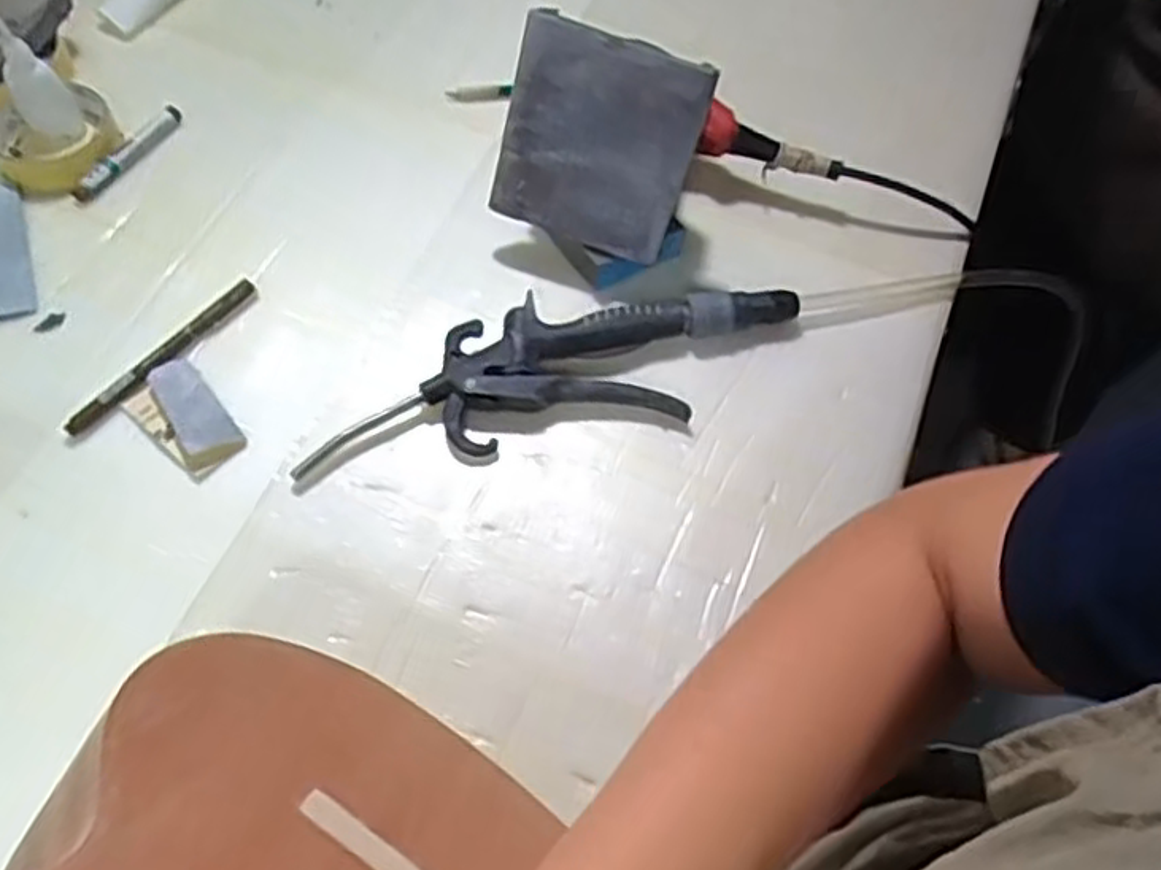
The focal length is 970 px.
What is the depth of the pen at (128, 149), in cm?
66.5
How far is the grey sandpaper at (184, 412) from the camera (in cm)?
56.1
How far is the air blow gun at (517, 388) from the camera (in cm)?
57.7
